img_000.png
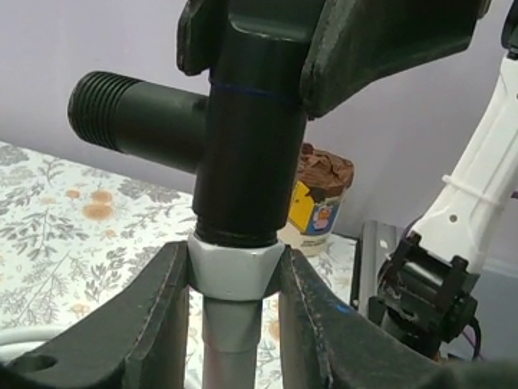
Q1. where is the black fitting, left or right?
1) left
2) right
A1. 1

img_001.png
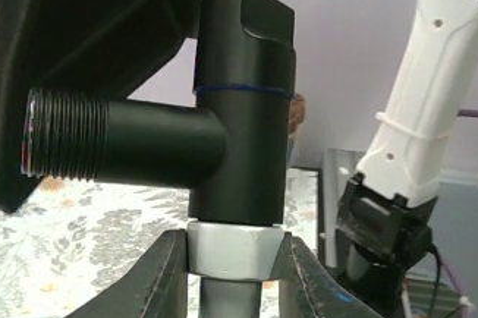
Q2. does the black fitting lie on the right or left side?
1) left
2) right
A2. 1

